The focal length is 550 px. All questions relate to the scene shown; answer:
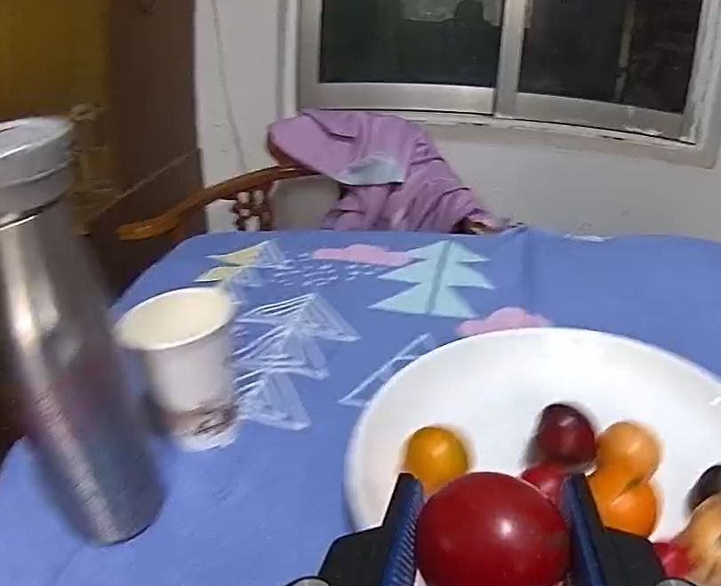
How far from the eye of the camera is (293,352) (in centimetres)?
42.2

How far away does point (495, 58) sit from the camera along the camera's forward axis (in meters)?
1.357

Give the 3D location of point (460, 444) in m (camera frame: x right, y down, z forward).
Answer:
(0.051, 0.079, 0.275)

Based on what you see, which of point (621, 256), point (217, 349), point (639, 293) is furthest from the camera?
point (621, 256)

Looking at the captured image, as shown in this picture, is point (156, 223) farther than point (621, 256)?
Yes

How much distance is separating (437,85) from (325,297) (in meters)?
1.100

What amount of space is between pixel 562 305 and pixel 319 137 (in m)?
0.781

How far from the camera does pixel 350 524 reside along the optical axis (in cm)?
27.8

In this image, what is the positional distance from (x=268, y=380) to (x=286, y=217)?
101.2cm

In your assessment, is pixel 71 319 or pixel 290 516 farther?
pixel 290 516

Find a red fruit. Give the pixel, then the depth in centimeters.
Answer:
(492,545), 8.7 centimeters

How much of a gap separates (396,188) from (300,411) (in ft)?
2.544

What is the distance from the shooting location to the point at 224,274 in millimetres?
534

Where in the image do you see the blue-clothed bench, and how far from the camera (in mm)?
(676, 296), 477 mm

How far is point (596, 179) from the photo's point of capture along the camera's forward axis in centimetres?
131.8

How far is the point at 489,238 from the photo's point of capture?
0.593m

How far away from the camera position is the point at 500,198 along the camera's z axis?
138.8 cm

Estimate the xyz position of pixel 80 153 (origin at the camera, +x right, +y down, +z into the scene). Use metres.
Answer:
(-0.649, -0.323, 1.101)

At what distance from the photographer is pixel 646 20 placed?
1211 mm
